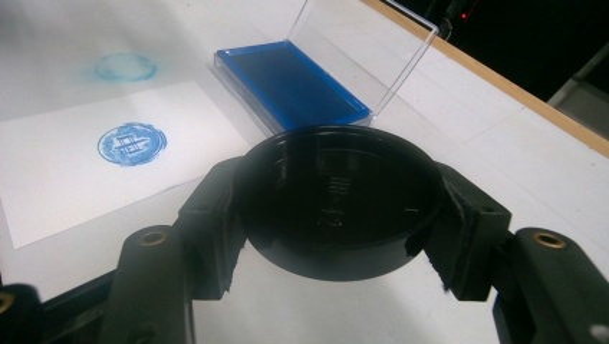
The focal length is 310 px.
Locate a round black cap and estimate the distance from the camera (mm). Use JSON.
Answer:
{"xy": [338, 194], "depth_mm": 113}

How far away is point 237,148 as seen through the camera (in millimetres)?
237

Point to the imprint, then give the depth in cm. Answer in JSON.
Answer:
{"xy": [131, 144], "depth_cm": 21.9}

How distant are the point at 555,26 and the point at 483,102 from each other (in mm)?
1424

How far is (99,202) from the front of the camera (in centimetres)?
18.4

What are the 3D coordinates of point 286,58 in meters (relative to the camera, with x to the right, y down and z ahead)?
(-0.017, -0.114, 0.312)

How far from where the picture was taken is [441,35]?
5.786 feet

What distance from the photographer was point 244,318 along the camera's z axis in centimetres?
15.8

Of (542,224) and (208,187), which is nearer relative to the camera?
(208,187)

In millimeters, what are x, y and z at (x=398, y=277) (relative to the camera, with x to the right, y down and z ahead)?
(58, 65, 191)

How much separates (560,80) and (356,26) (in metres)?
1.527

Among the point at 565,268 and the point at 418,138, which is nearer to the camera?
the point at 565,268

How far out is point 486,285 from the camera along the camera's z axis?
0.075 meters

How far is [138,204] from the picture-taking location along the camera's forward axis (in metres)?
0.189

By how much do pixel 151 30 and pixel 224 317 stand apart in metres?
0.302

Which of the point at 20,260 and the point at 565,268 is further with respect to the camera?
the point at 20,260

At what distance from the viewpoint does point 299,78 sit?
11.46 inches

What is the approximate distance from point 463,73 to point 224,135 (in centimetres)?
33.4

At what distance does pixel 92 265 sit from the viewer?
0.160 m
